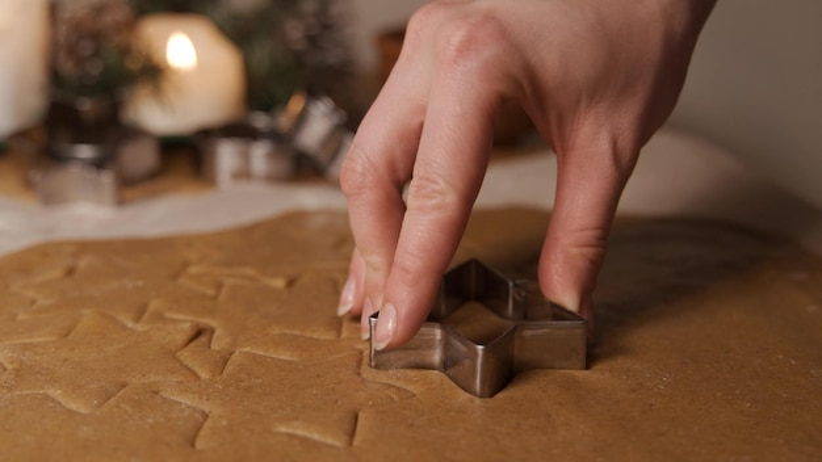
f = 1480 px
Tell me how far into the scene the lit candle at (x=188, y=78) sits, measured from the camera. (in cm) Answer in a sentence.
The camera is separated from the lit candle at (x=188, y=78) by 76.9 cm.
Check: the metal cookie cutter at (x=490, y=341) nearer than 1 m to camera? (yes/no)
yes
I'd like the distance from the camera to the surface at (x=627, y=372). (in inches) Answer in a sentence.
The surface at (x=627, y=372) has a depth from the camera of 20.4 in.
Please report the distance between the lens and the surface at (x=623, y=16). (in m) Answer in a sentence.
The z-distance from the camera to the surface at (x=623, y=16) is 0.522 m.
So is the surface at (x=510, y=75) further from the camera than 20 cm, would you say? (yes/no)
yes
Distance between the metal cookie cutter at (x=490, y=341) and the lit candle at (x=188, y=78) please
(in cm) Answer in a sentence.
The Euclidean distance from the metal cookie cutter at (x=490, y=341) to the lit candle at (x=188, y=78) measures 30.4 cm.
